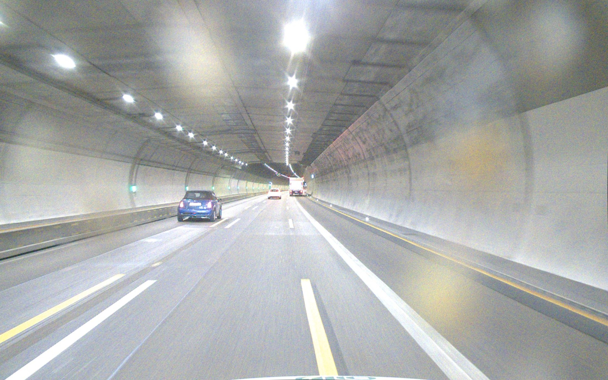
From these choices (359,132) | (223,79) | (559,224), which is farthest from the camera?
(359,132)

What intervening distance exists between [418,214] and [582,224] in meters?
10.1

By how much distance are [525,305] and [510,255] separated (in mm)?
4269

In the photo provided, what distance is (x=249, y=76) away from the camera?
59.4ft

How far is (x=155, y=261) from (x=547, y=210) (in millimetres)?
7845

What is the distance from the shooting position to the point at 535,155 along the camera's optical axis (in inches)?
408

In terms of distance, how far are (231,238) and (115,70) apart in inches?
258

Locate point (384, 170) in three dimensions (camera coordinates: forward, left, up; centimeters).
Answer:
(2582, -380, 79)

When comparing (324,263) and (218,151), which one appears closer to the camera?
(324,263)

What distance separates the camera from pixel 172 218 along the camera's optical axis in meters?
25.0

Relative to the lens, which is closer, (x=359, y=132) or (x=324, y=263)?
(x=324, y=263)

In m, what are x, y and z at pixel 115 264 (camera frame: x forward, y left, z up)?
(10.17, 3.86, -1.48)

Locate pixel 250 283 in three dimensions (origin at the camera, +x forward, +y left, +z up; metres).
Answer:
(8.16, 0.94, -1.48)

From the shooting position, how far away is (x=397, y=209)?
22.1 m

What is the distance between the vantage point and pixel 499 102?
11.5 m

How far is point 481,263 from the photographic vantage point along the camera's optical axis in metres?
10.3

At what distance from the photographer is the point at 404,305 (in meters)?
6.78

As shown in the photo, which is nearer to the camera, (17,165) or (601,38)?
(601,38)

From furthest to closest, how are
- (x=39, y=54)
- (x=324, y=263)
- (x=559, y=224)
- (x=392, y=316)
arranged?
(x=39, y=54) > (x=324, y=263) > (x=559, y=224) > (x=392, y=316)

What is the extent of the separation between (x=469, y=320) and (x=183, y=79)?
15249mm

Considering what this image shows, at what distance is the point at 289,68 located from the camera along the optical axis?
1646cm

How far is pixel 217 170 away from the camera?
251ft

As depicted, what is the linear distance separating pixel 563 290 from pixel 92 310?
6.54 metres
